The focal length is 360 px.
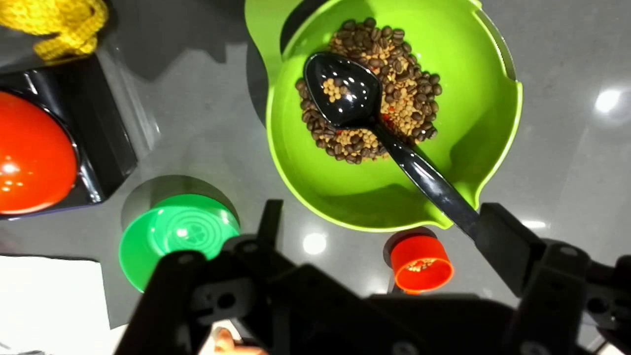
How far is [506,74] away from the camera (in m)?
0.29

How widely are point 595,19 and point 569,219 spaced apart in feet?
0.72

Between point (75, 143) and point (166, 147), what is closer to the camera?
point (75, 143)

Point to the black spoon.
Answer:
[399, 153]

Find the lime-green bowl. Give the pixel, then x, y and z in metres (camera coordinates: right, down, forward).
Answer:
(458,64), at (0.124, -0.099, 0.316)

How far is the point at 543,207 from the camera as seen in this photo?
419mm

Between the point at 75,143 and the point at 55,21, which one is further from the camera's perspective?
the point at 55,21

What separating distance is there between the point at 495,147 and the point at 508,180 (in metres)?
0.11

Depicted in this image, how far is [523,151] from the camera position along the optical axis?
0.39 m

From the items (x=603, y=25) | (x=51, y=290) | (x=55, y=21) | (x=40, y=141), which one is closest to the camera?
(x=40, y=141)

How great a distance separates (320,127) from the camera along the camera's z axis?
0.33 metres

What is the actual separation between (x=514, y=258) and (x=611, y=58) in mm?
338

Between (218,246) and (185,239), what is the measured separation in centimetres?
3.4

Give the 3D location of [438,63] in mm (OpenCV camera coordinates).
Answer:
(109, -102, 322)

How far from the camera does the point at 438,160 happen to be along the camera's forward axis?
1.147ft

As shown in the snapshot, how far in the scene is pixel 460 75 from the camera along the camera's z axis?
32.1cm

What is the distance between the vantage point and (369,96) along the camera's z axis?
11.91 inches

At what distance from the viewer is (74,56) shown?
0.30 m

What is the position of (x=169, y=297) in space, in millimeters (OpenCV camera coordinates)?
(-37, 30, 92)
